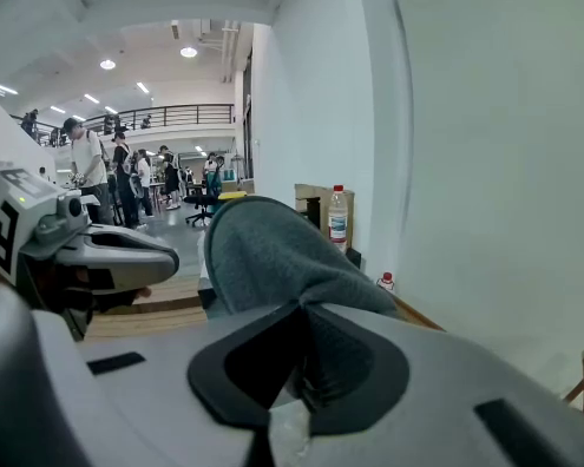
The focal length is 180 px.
Estimate how far from the lens point (168, 177) is. Use mm. Answer in a sentence.
Relative to the camera, point (168, 177) sits at a depth of 4102 mm.
Estimate how far from the lens point (325, 104) is. Use mm. Answer in a sentence.
Relative to the camera, point (325, 104) sits at a depth of 682 mm.
Estimate how far from the lens point (380, 192) is. Use mm. Answer in a sentence.
Relative to the camera, point (380, 192) sits at a depth of 541 mm.
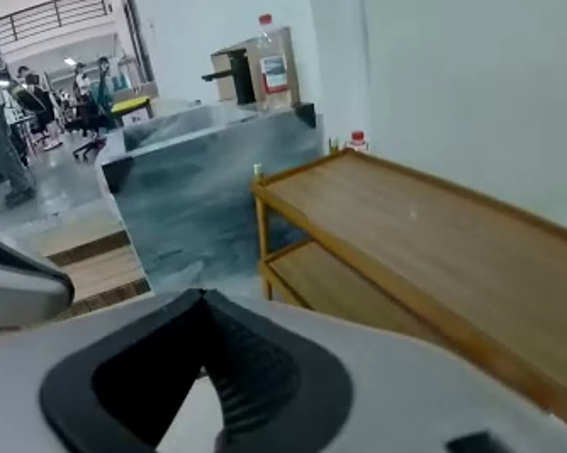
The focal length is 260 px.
Estimate how far from the lens point (211, 173) is. Use mm. Answer in a sentence.
Relative to the camera, point (211, 173) sits at a depth of 523 mm.
Estimate how far from the lens point (179, 175) is. Use mm. Answer in a sentence.
Relative to the camera, point (179, 175) sits at a depth of 482 mm.
Estimate how far from the lens point (409, 240) is. Use mm. Answer in a sentence.
Relative to the camera, point (409, 240) sits at a depth of 396 mm.
